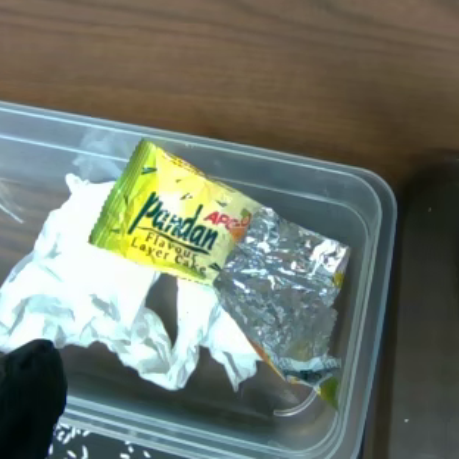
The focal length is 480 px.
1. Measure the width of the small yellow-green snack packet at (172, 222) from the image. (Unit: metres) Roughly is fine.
The small yellow-green snack packet at (172, 222): about 0.06 metres.
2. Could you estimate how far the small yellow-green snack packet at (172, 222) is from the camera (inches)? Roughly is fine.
Estimated at 9 inches.
